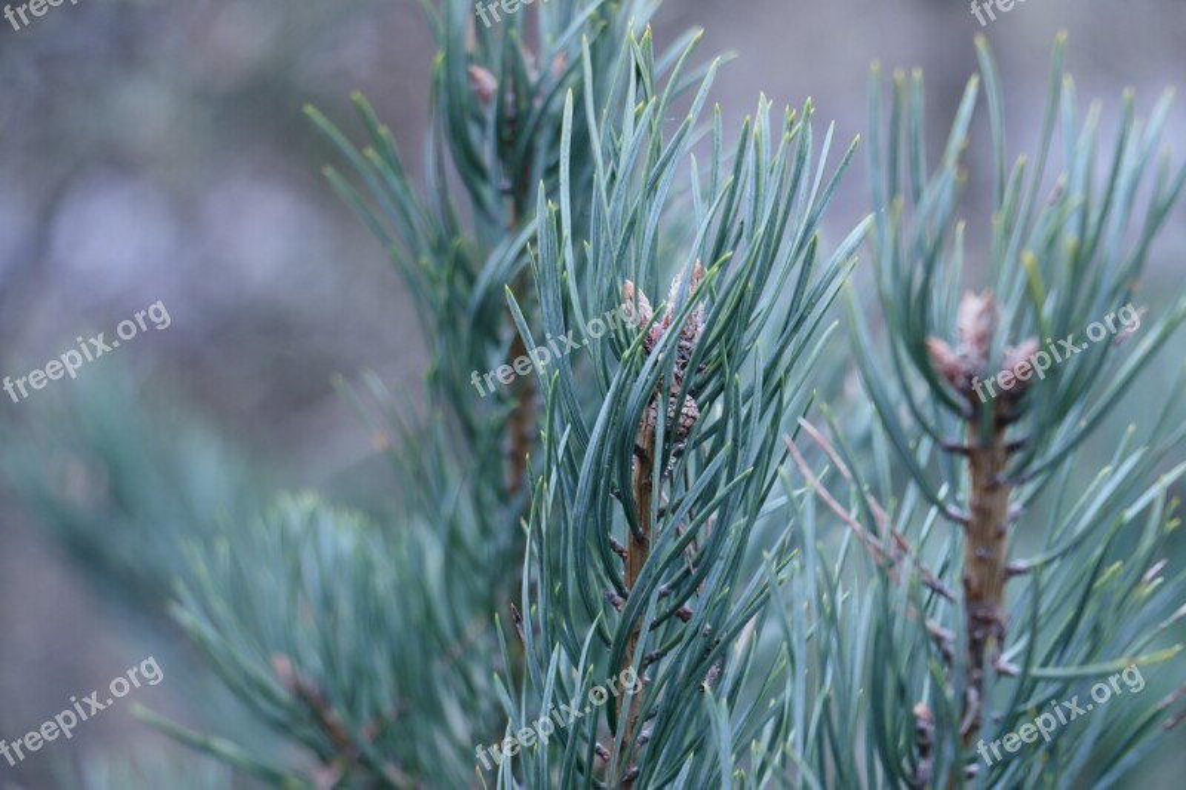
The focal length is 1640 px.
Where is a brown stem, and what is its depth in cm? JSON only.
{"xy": [633, 575], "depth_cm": 23.1}
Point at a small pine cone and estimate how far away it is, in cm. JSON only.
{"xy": [976, 328], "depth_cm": 22.5}
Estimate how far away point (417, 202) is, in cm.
30.2
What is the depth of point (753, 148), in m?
0.220
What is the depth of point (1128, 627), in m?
0.235
